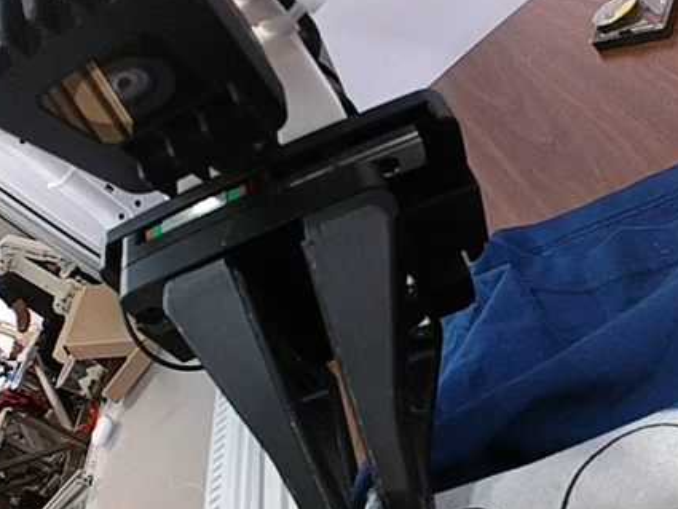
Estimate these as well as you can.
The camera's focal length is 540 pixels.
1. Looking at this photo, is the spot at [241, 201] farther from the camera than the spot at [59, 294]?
No.
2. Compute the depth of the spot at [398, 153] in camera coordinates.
Approximately 0.123 meters.
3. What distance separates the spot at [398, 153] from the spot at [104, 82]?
Approximately 0.072 meters.
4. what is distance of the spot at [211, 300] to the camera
Approximately 0.114 meters.
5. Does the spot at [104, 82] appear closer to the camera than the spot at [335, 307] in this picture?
Yes.
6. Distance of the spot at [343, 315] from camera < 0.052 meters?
No.
